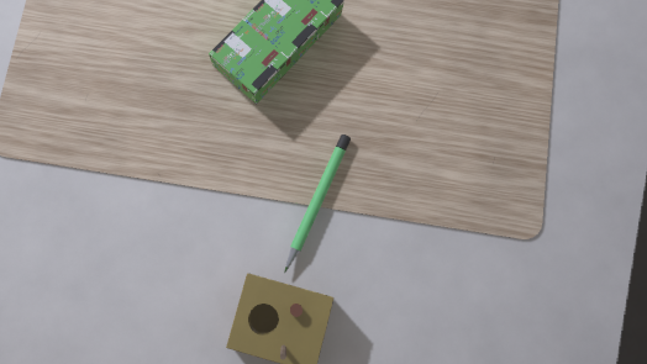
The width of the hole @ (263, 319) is 1 in.
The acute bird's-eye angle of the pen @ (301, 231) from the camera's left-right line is 66°.
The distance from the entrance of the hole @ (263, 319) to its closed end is 1 in.
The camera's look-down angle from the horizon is 81°.
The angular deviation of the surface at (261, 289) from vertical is 90°.
